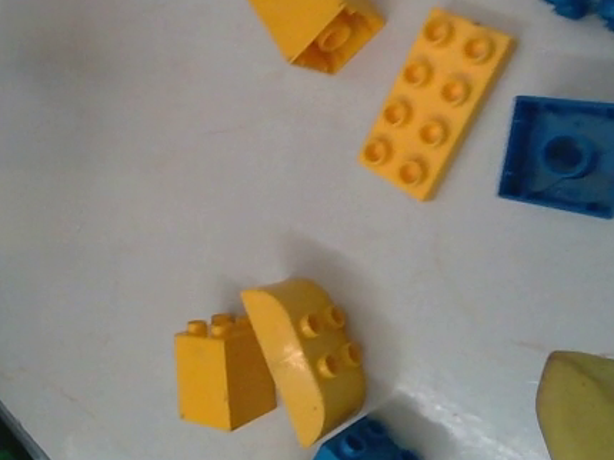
### The blue lego at [569, 147] is the destination. Which way should the yellow slope lego at [311, 357] be pushed: left or right?
[a] left [b] right
b

### Pretend the robot grabs the blue lego at [569, 147] and brings it to the yellow brick at [459, 57]. Does the gripper carry it left or right in the frame?
[a] right [b] left
b

### Is the yellow brick at [459, 57] narrow enough to be grasped by fingers that can open only to 1.6 cm?
[a] Yes [b] No
b

### Does the yellow slope lego at [311, 357] have a width above 2 cm?
[a] Yes [b] No
a

### Relative to the photo, should the yellow brick at [459, 57] be pushed down or up so it arrives at the yellow slope lego at [311, 357]?
[a] down [b] up
a

### Choose down or up: on screen, which way is the yellow brick at [459, 57] from the blue lego at [569, 147]?
[a] up [b] down
a

